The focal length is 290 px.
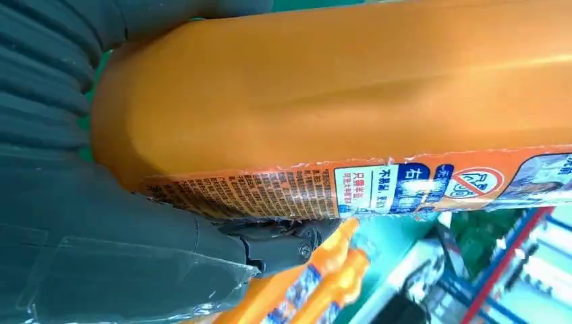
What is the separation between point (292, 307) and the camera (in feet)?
1.167

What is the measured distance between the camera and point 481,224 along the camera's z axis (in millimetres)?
2246

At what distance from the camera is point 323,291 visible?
43.2 cm

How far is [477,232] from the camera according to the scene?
2193mm

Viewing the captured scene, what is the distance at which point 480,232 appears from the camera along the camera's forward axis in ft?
7.169
